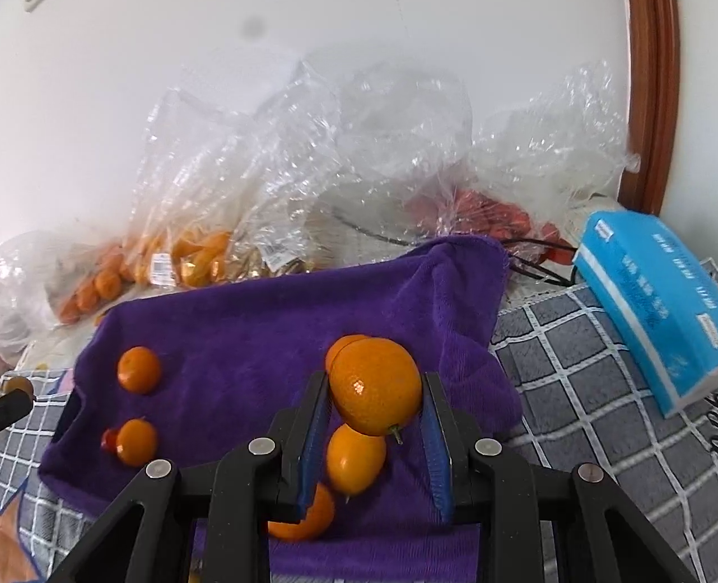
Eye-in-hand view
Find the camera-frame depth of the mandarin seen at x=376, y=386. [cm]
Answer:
About 10.4 centimeters from the camera.
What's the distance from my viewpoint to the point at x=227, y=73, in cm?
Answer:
31.2 centimeters, roughly.
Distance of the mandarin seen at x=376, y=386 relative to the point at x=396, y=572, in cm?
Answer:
Straight line: 10.3 centimeters.
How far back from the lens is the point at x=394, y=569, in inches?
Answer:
Its depth is about 4.7 inches.
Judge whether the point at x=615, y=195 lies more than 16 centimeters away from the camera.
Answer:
Yes
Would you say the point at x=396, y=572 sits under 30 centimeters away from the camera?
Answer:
Yes
